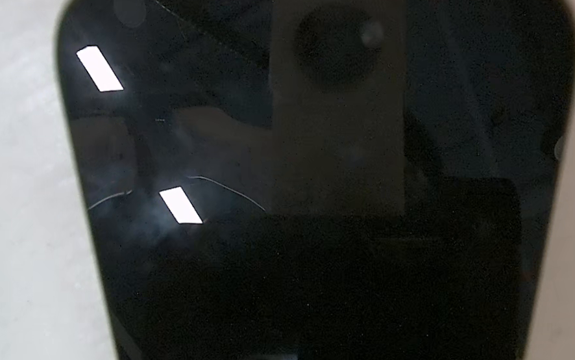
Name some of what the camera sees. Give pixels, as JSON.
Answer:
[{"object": "black glossy phone", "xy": [307, 223]}]

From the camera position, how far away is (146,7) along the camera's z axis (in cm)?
6.6

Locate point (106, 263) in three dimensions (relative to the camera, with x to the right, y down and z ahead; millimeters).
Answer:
(-31, 14, 76)

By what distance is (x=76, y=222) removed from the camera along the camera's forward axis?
78 mm

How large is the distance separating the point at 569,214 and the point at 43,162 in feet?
0.29

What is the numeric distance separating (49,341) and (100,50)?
53 mm

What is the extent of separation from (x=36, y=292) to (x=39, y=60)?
0.126ft

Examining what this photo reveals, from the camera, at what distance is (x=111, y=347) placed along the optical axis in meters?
0.08

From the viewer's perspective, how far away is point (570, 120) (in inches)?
2.67

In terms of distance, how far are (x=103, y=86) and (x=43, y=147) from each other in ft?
0.05

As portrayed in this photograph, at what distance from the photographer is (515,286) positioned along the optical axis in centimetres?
7.3

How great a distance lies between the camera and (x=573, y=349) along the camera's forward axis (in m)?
0.08

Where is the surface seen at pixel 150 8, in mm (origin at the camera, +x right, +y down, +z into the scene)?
(-19, -22, 66)

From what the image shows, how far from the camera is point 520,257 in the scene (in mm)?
72

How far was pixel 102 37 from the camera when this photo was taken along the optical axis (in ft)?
0.22
